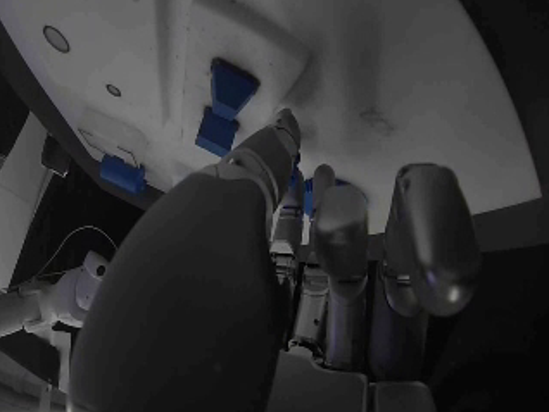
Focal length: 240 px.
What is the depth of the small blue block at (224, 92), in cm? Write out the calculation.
True span ≈ 2.0 cm
Endpoints: (214, 111), (238, 69)
Apparent span = √((238 - 214)² + (111 - 69)²) = 48 px
Depth = focal length × true span / apparent span = 240 × 2.0 / 48 = 10.0 cm
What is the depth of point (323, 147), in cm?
14.4
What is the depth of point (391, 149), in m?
0.12
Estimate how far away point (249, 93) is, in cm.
10.4
